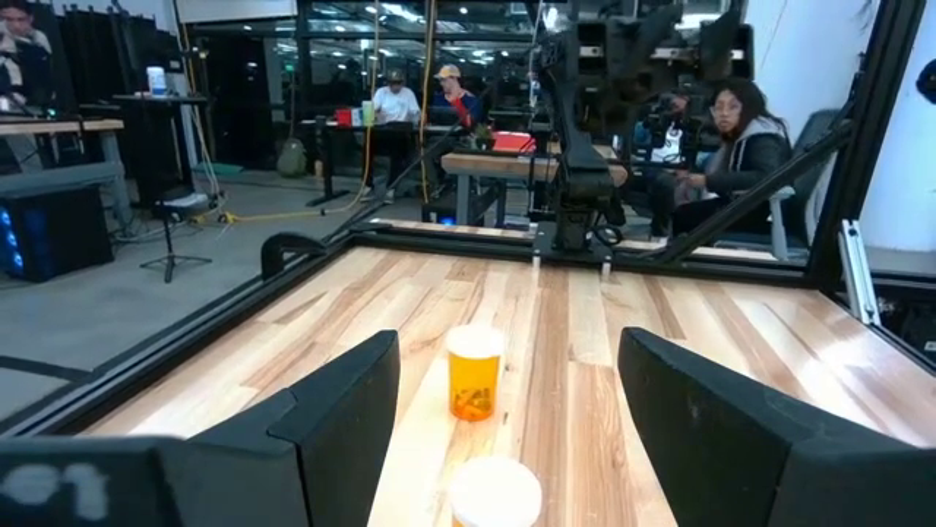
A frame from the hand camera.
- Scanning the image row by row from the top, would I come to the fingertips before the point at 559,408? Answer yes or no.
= yes
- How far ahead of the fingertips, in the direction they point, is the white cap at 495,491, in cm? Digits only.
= 8.3
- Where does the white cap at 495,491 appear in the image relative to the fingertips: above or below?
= below
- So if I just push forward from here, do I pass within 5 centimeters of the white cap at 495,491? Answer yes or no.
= no
